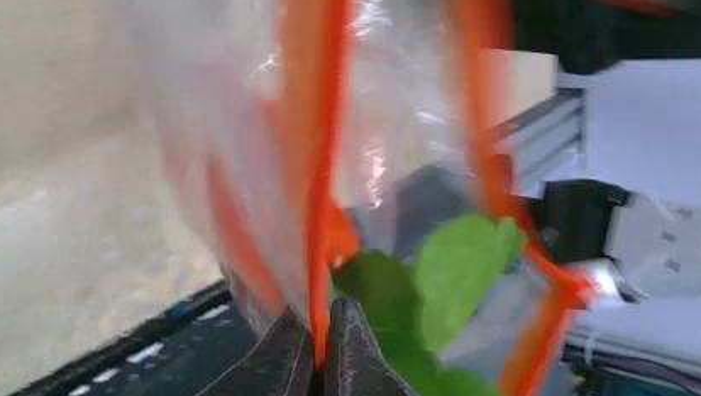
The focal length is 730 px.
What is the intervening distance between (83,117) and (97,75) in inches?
0.76

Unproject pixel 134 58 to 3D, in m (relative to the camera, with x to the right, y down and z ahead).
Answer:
(-0.097, -0.063, 0.329)

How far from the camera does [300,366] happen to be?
0.101 metres

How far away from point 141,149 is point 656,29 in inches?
12.98

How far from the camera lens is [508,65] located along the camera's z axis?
0.652 meters

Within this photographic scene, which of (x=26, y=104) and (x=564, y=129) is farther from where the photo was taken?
(x=564, y=129)

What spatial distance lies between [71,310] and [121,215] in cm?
4.7

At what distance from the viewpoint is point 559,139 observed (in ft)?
2.515

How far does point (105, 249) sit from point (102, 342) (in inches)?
1.73

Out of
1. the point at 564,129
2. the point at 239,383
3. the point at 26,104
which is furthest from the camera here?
the point at 564,129

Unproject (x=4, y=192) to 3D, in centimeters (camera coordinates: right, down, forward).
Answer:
(-13.7, -0.2, 29.0)

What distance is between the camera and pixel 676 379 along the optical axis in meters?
0.810

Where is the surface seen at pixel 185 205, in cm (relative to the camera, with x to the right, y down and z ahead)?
(-8.3, 0.4, 36.8)

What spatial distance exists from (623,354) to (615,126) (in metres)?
0.266

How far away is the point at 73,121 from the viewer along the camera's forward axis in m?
0.310

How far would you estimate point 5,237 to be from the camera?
294mm

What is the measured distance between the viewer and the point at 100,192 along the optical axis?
1.071 feet

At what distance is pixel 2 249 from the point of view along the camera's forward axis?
0.293 meters

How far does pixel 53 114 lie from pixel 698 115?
642 millimetres

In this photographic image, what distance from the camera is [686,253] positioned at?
1.464ft

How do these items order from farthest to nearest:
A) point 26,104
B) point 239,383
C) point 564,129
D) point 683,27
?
point 564,129 > point 683,27 > point 26,104 > point 239,383

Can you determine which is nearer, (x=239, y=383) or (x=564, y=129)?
(x=239, y=383)
